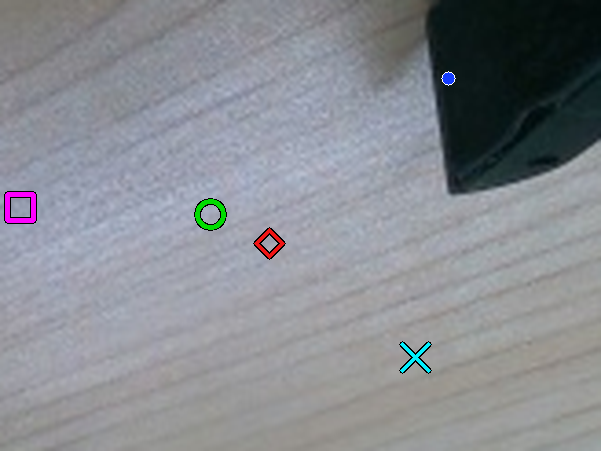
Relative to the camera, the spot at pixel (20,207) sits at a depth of 10 centimeters.
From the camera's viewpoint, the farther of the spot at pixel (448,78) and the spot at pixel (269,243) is the spot at pixel (269,243).
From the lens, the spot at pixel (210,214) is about 11 centimeters away.
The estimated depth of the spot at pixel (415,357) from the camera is 13 centimeters.
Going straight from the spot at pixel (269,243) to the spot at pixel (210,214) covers 1 centimeter.
